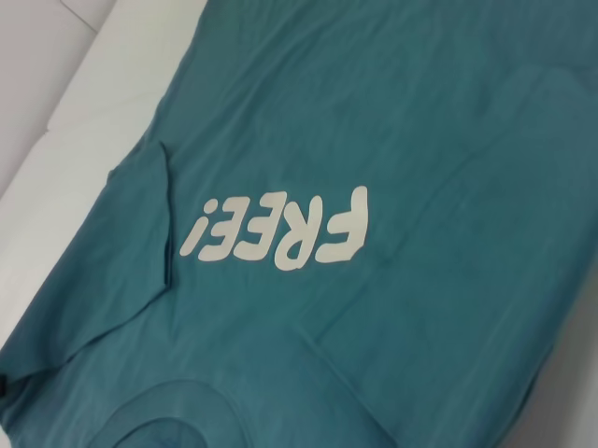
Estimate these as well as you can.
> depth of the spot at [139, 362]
Measured from the camera, the spot at [139, 362] is 40.3 centimetres away.
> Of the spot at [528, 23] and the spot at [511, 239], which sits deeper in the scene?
Of the two, the spot at [528, 23] and the spot at [511, 239], the farther is the spot at [528, 23].
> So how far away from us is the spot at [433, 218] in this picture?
The spot at [433, 218] sits 29.8 centimetres from the camera.
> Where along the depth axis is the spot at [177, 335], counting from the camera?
From the viewpoint of this photo, the spot at [177, 335] is 39.1 centimetres away.
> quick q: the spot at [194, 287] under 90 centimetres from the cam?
Yep.
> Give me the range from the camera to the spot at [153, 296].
The spot at [153, 296] appears at a camera distance of 43.3 centimetres.
